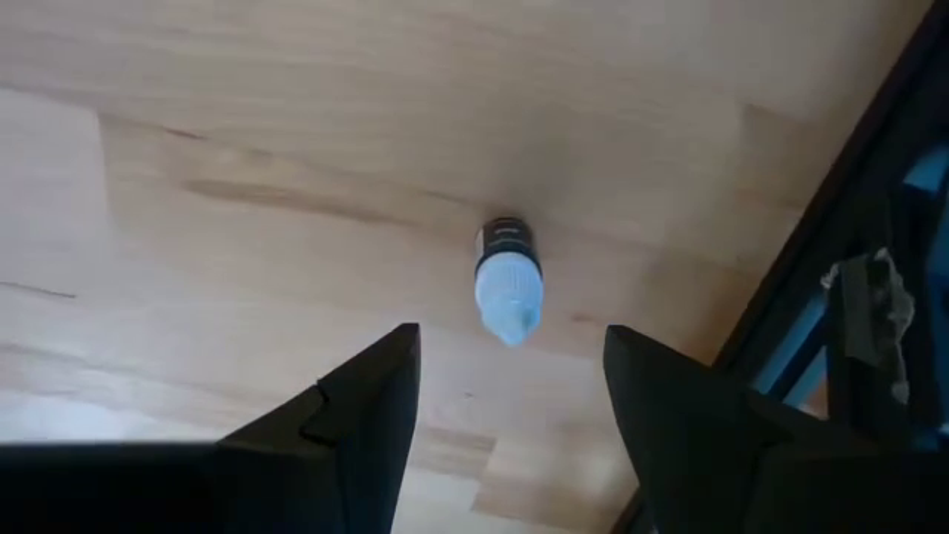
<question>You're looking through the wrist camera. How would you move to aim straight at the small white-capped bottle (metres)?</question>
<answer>left by 0.002; up by 0.010</answer>
